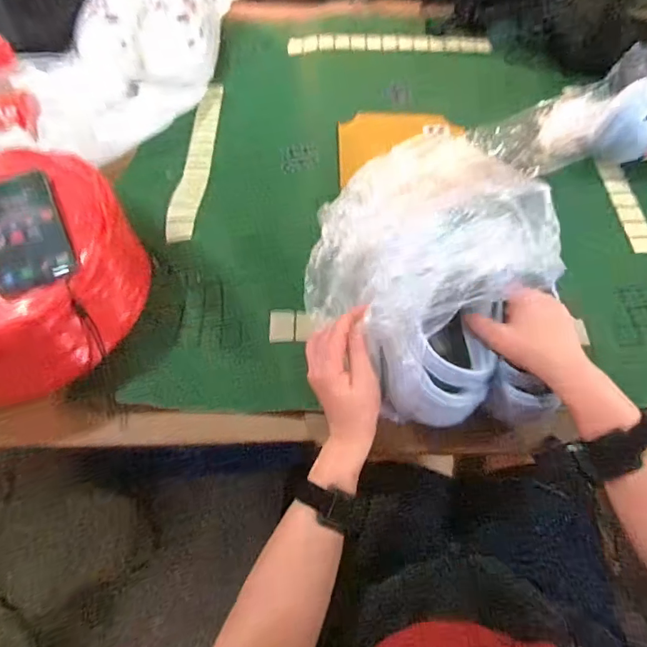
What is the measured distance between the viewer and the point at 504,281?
45.4 centimetres

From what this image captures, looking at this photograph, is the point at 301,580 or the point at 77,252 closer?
the point at 301,580

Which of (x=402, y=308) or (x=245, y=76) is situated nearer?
(x=402, y=308)

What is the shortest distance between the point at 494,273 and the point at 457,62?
0.679 meters

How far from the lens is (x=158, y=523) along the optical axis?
3.600ft

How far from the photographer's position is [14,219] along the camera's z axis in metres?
0.534

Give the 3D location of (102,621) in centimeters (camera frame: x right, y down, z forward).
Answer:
(-46.5, 63.2, 101.1)

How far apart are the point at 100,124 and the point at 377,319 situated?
591mm

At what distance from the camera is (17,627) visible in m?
0.932

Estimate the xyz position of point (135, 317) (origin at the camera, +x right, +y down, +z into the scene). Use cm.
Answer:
(-23.9, -0.7, 62.6)

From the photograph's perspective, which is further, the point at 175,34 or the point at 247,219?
the point at 175,34

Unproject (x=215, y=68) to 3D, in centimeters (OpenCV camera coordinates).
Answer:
(-20.3, -48.4, 93.5)

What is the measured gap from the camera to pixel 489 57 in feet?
3.067

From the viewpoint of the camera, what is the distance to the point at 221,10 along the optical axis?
1.003 meters

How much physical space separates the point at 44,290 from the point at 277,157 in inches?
16.59

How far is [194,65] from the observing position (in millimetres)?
896

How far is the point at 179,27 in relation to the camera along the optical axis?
0.877 m

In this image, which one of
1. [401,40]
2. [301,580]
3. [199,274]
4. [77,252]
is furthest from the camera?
[401,40]

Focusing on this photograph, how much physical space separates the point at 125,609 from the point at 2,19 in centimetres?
118.3

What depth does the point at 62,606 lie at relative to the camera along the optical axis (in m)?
0.978

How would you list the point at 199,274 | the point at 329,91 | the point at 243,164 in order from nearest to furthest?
1. the point at 199,274
2. the point at 243,164
3. the point at 329,91

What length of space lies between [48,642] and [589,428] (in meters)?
1.109

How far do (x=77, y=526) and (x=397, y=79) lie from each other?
1111 millimetres
